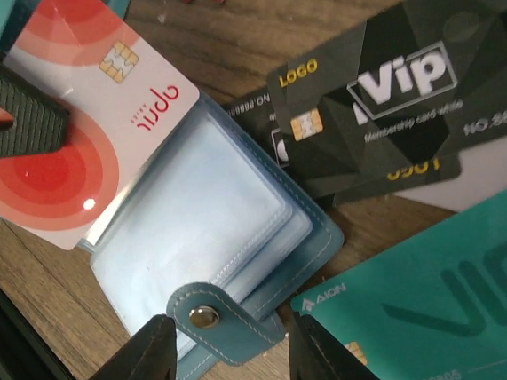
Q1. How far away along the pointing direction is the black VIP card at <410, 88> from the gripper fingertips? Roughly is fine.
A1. About 5 cm.

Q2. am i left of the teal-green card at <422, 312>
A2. yep

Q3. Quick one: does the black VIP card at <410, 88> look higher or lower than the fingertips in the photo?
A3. Higher.

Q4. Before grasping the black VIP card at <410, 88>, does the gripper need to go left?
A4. nope

